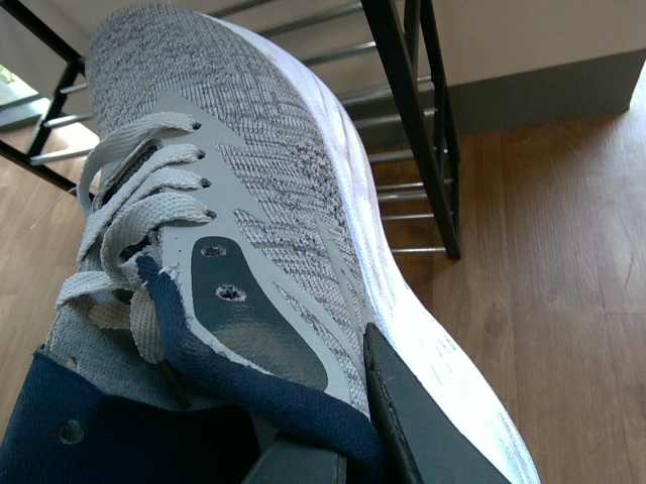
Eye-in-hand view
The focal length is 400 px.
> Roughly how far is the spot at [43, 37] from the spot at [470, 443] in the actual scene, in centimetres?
67.0
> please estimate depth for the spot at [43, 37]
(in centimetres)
51.8
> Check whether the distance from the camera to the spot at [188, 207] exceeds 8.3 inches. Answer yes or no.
No
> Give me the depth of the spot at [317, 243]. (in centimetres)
9.8
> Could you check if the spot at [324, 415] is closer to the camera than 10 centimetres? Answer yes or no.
Yes
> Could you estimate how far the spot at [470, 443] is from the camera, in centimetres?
6.2
